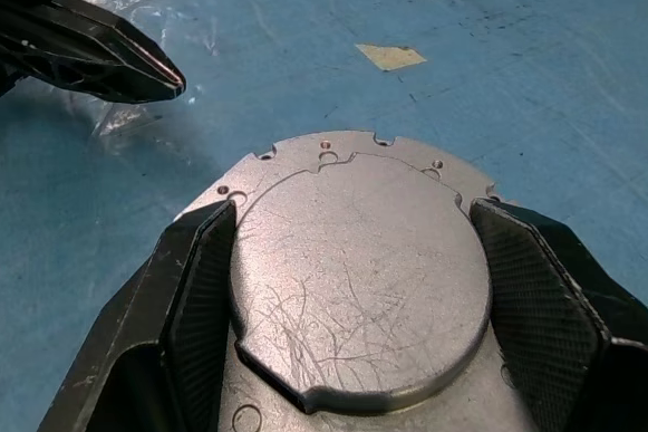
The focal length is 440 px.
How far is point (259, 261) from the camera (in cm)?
9.1
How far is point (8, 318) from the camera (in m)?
0.127
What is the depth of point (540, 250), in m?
0.076
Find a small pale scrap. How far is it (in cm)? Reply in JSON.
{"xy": [389, 59], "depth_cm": 21.8}
